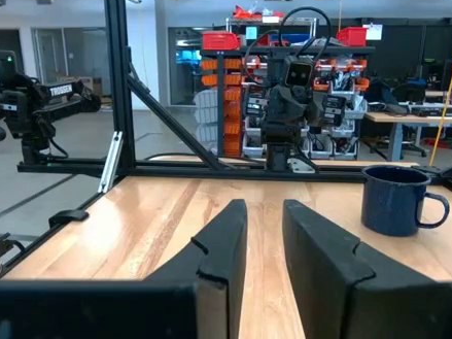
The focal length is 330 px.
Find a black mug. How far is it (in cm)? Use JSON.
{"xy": [396, 183], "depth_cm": 48.5}
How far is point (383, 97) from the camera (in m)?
2.367
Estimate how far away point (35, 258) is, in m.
0.449
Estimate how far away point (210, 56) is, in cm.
272.0
